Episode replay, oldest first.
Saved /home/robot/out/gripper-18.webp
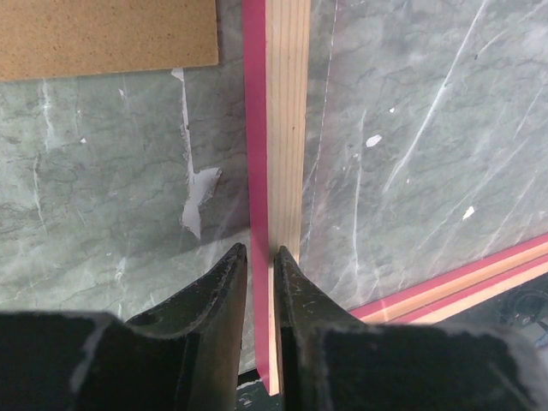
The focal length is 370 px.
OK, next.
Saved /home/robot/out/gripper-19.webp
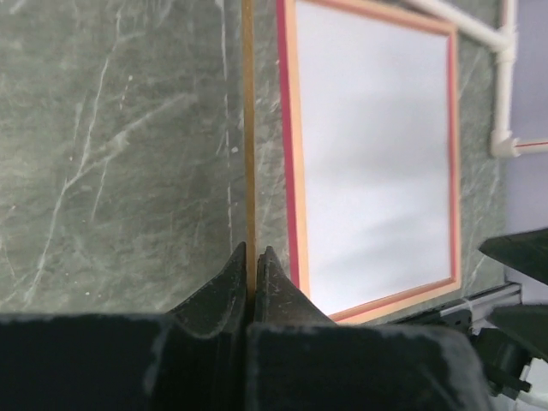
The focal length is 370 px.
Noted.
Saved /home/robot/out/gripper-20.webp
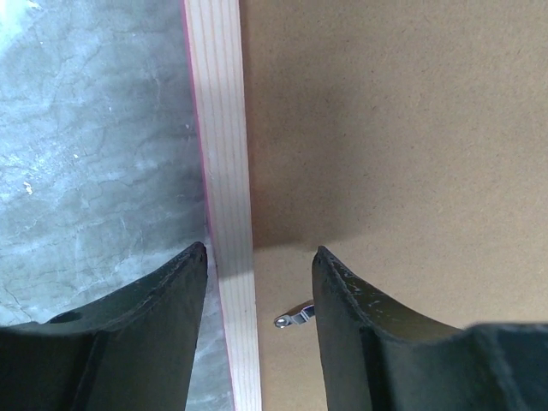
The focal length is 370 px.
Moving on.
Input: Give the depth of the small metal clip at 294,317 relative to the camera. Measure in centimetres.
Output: 18.0
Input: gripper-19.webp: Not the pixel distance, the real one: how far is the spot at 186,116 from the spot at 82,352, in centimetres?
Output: 37.9
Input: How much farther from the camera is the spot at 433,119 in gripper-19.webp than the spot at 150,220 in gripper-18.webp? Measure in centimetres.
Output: 45.6
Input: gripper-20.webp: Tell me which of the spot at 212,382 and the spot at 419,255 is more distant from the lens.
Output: spot at 212,382
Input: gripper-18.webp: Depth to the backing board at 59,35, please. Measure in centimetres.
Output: 9.8
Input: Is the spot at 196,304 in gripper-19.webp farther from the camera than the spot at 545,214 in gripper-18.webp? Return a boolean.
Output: False
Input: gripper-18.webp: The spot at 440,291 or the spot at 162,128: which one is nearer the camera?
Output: spot at 162,128
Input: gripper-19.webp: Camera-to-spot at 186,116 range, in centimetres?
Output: 38.8
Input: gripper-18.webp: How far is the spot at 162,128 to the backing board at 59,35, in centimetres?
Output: 3.9
